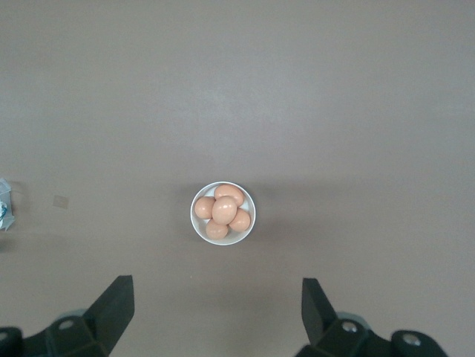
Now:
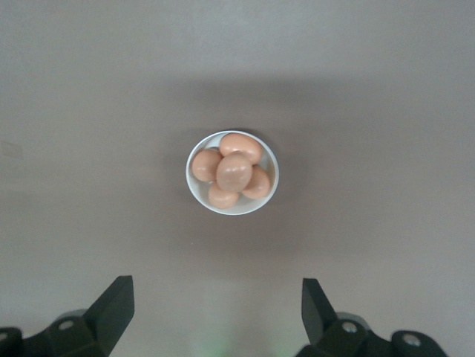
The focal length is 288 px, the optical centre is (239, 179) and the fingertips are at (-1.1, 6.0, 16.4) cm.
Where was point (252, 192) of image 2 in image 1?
[237, 225]
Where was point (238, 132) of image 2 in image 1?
[228, 183]
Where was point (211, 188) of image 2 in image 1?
[208, 224]
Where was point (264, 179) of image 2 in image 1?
[246, 216]
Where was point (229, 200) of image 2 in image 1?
[221, 232]
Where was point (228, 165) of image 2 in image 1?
[220, 203]
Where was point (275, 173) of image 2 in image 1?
[253, 212]
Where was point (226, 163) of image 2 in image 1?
[219, 202]
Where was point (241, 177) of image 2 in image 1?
[229, 212]
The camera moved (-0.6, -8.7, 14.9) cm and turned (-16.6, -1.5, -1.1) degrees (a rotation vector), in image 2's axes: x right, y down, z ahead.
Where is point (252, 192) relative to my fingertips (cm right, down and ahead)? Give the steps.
Same point in image 1: (237, 225)
Lens distortion: small
With the camera's turn undone = (237, 225) rotated by (16.6, 1.5, 1.1) degrees = (245, 141)
Shift in y = 141 - 192 = -51 px
Pixels from centre = 141 - 179 = -38 px
Depth = (focal length × move down - pixels from centre × move ahead) / shift = (288 × (-8.7) - (-38) × 14.9) / (-51) = (-2505.6 - (-566.2)) / (-51) = -1939.4 / (-51) = 38.0 cm
Right of the camera = (x - centre x) × depth / focal length = (252 - 239) × 38.0 / 288 = 1.7 cm
Down from the camera = (y - centre y) × depth / focal length = (192 - 179) × 38.0 / 288 = 1.7 cm
From the fingertips = (right, down, depth) - fingertips = (1.7, 1.7, 38.0) - (-1.1, 6.0, 16.4) = (2.8, -4.3, 21.6) cm
Between the fingers? no
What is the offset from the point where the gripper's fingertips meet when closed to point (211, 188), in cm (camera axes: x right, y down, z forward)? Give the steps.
Same point in image 1: (208, 224)
Lens distortion: small
With the camera's turn undone = (208, 224) rotated by (16.6, 1.5, 1.1) degrees = (216, 139)
Shift in y = 139 - 188 = -49 px
Pixels from centre = 139 - 179 = -40 px
Depth = (focal length × move down - pixels from centre × move ahead) / shift = (288 × (-8.7) - (-40) × 14.9) / (-49) = (-2505.6 - (-596)) / (-49) = -1909.6 / (-49) = 39.0 cm
Right of the camera = (x - centre x) × depth / focal length = (211 - 239) × 39.0 / 288 = -3.8 cm
Down from the camera = (y - centre y) × depth / focal length = (188 - 179) × 39.0 / 288 = 1.2 cm
From the fingertips = (right, down, depth) - fingertips = (-3.8, 1.2, 39.0) - (-1.1, 6.0, 16.4) = (-2.7, -4.8, 22.6) cm
Between the fingers? no
